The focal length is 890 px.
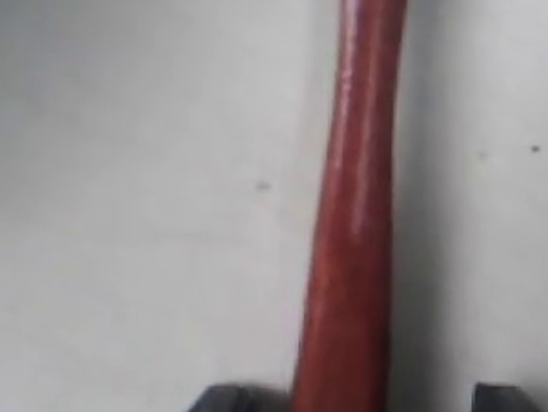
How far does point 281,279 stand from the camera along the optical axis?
0.121 m

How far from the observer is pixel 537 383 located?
12.9cm

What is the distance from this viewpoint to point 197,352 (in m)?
0.123

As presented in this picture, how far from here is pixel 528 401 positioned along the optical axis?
10.8 cm

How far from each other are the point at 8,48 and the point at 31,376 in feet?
0.138

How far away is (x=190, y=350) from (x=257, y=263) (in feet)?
0.049

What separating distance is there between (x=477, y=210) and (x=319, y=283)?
1.02 inches

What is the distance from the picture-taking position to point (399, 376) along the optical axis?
0.127 m

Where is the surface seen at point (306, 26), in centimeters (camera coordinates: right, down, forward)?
(0.4, -2.3, 11.4)

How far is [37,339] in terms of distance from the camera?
12.0 centimetres

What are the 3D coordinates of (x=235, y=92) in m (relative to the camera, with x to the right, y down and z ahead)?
(-0.005, -0.014, 0.115)

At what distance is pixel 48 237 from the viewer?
117mm

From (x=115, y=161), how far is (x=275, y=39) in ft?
0.083

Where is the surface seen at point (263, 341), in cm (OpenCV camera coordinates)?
(-0.1, 1.9, 12.3)

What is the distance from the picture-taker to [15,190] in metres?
0.115

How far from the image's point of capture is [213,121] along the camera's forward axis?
0.116 meters
